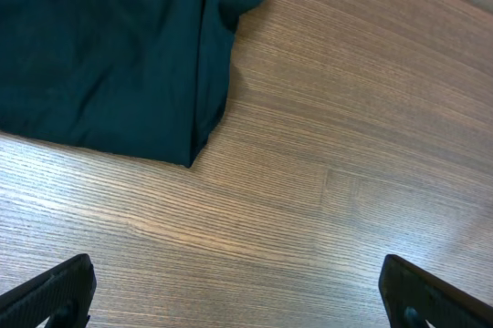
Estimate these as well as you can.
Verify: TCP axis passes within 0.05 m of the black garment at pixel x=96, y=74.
no
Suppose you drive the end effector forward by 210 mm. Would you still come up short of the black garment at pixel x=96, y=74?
no
